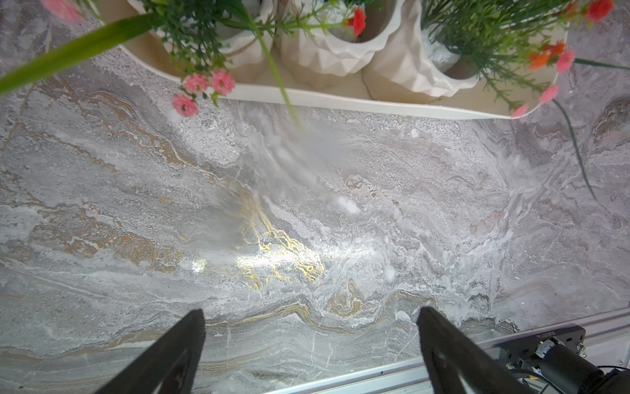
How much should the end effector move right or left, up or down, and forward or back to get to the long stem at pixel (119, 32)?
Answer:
0.081 m to the left / 0.103 m up / 0.049 m forward
